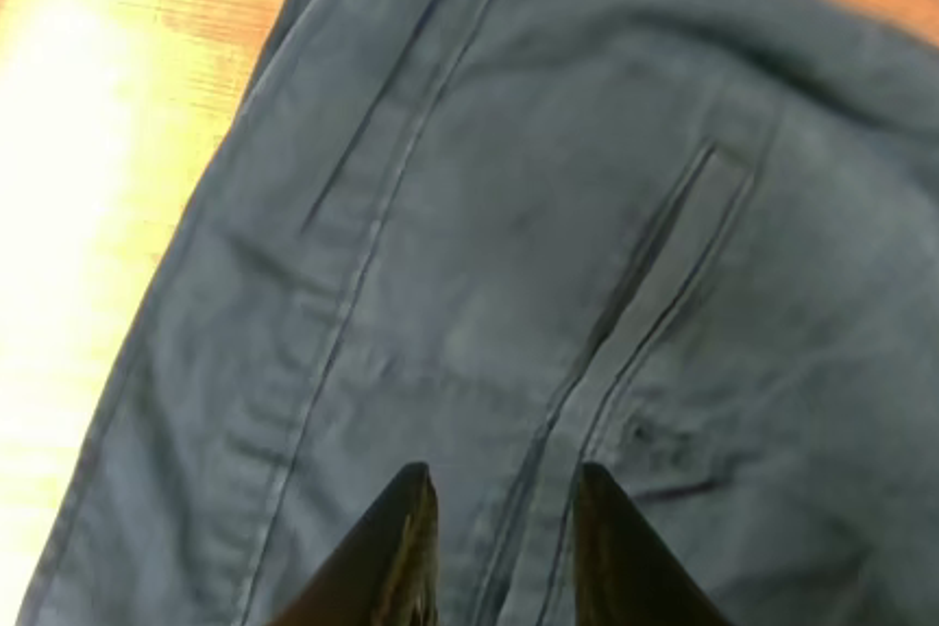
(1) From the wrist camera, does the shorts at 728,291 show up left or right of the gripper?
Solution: Right.
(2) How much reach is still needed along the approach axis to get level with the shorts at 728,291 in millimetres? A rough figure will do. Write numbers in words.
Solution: One hundred one millimetres.
